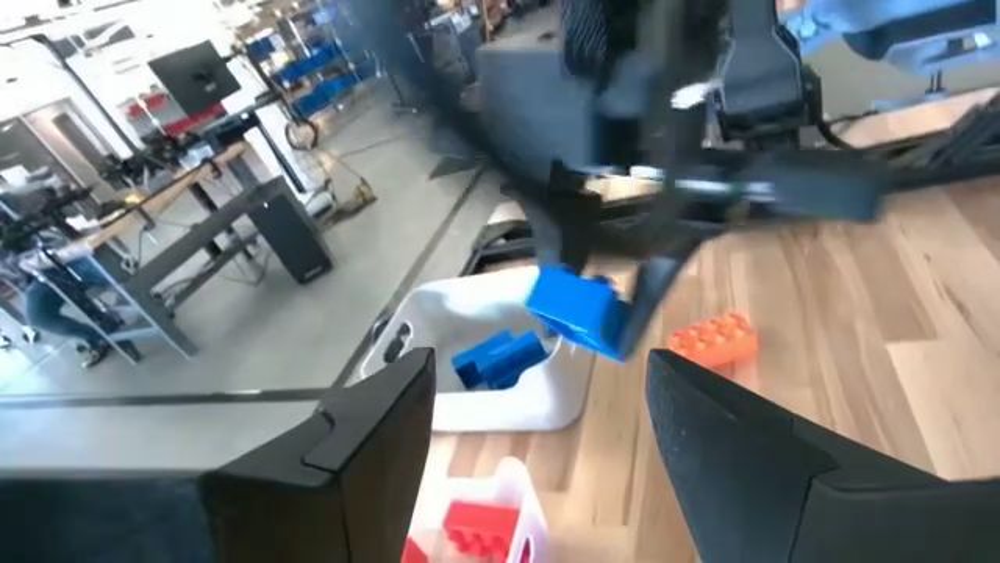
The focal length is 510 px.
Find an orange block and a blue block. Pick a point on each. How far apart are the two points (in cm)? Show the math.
Orange block: at (716, 343), depth ≈ 40.1 cm
Blue block: at (574, 304), depth ≈ 21.6 cm
Gap across the image ≈ 14.4 cm
Depth gap = 40.1 − 21.6 = 18.5 cm
Straight-line distance = √(gap across the image² + depth gap²) = √(14.4² + 18.5²) = 23.4 cm
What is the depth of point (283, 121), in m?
4.28
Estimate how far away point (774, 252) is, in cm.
48.4
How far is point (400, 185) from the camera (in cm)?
387.6
